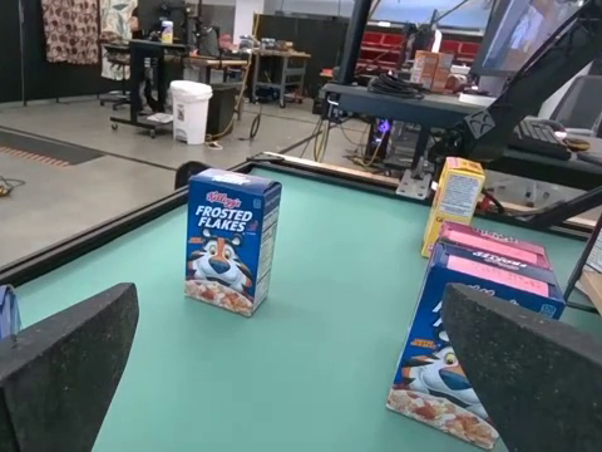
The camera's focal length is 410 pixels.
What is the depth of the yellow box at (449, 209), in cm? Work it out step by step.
Real size ≈ 4.7 cm
Endpoints: (433, 204), (472, 216)
Apparent size = √((472 - 433)² + (216 - 204)²) = 41 px
Depth = focal length · real size / apparent size = 410 · 4.7 / 41 = 47.0 cm
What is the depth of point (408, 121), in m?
1.15
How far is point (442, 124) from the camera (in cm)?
110.8
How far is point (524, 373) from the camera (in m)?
0.08
